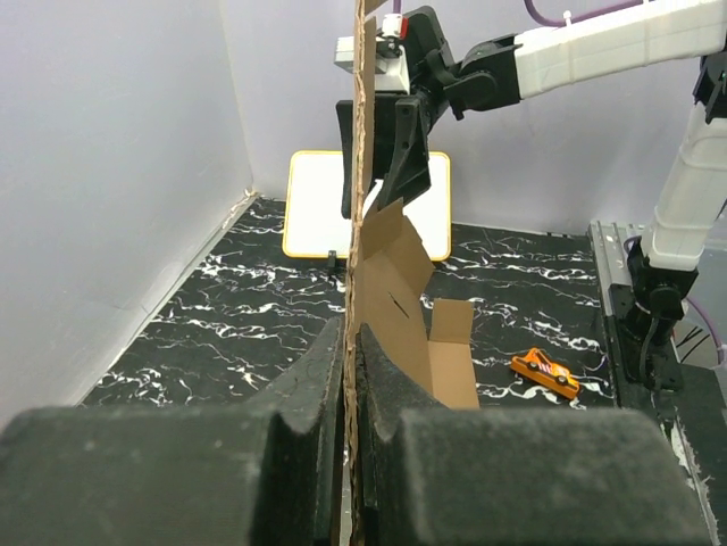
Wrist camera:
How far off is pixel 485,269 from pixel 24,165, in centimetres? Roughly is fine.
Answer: 70 cm
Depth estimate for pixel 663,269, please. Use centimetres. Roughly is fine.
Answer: 56 cm
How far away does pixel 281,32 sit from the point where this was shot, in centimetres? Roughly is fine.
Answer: 82 cm
